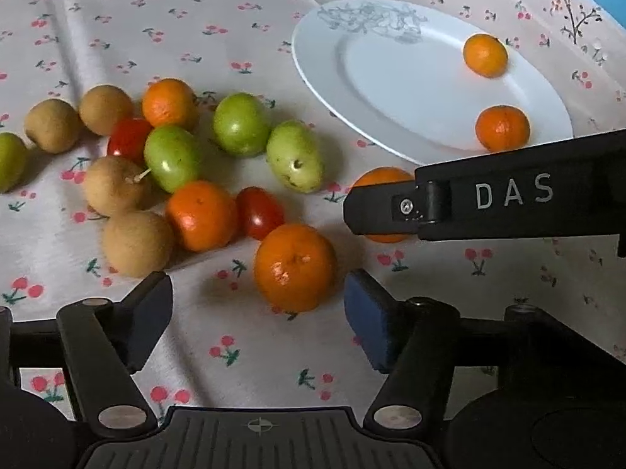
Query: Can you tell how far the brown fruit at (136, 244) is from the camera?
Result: 17.5 cm
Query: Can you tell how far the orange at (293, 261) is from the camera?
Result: 17.3 cm
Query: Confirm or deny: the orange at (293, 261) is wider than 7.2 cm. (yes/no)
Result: no
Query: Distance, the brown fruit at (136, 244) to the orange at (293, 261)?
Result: 6.0 cm
